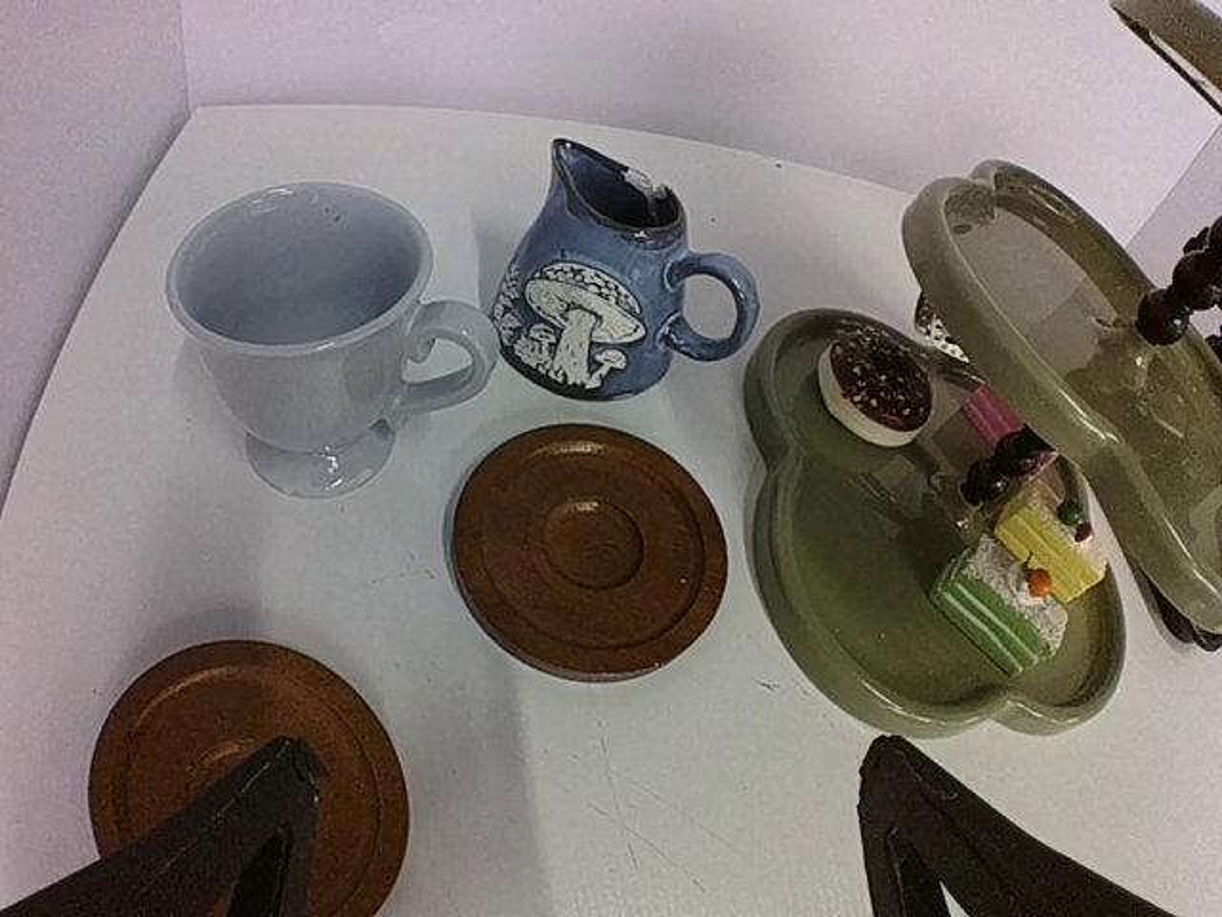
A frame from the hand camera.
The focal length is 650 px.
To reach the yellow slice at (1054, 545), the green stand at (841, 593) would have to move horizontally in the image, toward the right.
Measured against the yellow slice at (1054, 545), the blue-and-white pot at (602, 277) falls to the left in the image.
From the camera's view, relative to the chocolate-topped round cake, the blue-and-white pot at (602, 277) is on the left.
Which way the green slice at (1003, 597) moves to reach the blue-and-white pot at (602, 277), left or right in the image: left.
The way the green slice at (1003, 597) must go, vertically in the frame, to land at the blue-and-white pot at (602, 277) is up.
